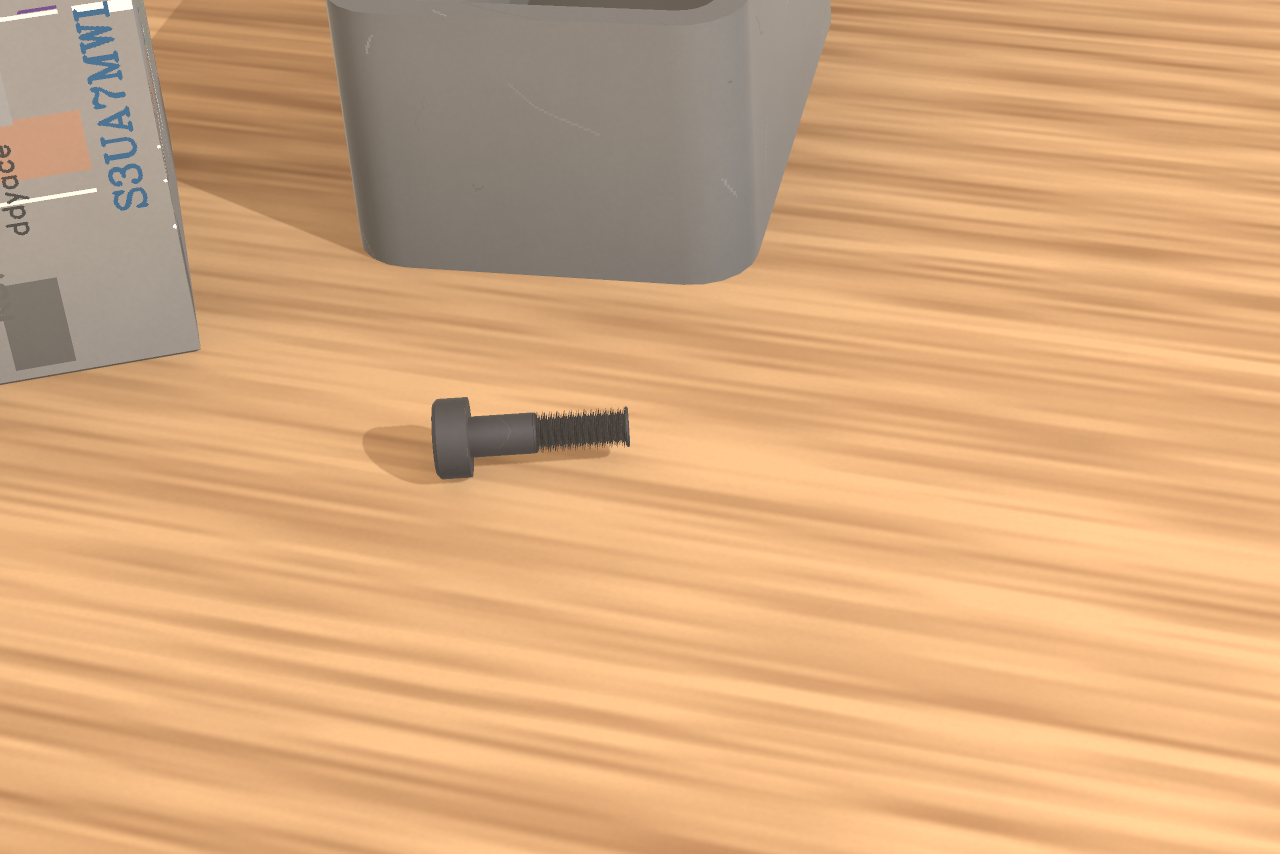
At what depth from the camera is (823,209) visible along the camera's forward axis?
1.291 ft

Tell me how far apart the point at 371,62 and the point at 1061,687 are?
145 millimetres

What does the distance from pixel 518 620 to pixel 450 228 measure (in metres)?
0.088

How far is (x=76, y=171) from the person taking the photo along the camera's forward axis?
347 millimetres

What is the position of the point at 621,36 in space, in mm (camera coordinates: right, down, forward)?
(-3, -58, 354)

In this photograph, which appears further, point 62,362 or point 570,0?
point 570,0

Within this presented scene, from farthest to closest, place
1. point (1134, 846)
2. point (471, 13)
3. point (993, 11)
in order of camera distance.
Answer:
point (993, 11)
point (471, 13)
point (1134, 846)

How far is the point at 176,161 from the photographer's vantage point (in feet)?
1.376

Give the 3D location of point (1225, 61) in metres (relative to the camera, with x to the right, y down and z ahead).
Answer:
(0.104, -0.065, 0.427)

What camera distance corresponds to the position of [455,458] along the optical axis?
13.10 inches

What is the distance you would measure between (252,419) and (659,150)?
7.3 centimetres

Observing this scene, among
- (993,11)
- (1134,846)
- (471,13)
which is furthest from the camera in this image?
(993,11)

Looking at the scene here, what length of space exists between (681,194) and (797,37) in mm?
54

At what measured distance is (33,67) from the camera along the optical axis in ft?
1.106

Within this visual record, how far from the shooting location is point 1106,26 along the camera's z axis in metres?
0.440

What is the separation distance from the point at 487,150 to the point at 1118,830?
0.496 ft

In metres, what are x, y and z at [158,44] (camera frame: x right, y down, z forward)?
(-0.092, -0.073, 0.457)

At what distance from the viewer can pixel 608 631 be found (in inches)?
12.24

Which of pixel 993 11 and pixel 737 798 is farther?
pixel 993 11

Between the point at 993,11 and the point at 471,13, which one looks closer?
the point at 471,13

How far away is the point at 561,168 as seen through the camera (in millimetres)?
369

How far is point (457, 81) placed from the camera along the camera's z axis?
0.364 meters

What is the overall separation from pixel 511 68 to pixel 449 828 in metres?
0.127
